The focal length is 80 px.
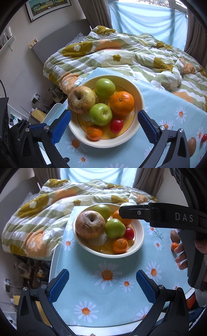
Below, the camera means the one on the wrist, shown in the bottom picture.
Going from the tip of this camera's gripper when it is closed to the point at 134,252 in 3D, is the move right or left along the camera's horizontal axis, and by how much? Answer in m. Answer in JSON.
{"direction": "right", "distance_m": 0.070}

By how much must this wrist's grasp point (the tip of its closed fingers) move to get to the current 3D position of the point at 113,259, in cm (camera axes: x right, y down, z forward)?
(2.5, -0.4, 6.4)

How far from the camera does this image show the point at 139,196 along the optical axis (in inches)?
30.29

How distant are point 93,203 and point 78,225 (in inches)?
21.02

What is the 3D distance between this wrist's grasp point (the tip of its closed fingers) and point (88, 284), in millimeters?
65

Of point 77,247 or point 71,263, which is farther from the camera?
point 77,247

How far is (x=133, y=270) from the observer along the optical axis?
185 millimetres

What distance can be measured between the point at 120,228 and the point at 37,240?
539mm

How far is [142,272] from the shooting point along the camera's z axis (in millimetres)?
94

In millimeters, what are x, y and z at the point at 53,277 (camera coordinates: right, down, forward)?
(-105, 64, 134)

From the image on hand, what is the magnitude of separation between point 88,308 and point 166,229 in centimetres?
42.0

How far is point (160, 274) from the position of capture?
18.0 centimetres

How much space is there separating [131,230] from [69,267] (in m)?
0.182

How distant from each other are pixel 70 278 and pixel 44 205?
0.721 meters

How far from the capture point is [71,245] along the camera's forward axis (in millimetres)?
202

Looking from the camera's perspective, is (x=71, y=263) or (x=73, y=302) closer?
(x=73, y=302)

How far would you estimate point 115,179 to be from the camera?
1.029 m

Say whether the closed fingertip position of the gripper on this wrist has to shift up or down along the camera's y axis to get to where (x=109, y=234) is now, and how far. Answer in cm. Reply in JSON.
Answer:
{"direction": "up", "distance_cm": 6.5}

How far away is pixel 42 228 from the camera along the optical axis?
45.7cm

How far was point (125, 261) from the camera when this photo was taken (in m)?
0.195

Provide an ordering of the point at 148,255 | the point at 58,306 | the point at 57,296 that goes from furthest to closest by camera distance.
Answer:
the point at 148,255
the point at 58,306
the point at 57,296

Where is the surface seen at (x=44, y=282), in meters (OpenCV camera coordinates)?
(-0.519, 0.317, 0.519)

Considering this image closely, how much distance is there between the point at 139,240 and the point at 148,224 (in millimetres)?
139

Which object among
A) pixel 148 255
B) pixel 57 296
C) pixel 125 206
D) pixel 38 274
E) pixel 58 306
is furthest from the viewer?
pixel 38 274

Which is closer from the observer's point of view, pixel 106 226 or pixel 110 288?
pixel 110 288

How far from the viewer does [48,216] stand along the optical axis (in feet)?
1.553

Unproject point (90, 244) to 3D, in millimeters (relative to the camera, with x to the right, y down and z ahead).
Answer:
(-32, -6, 201)
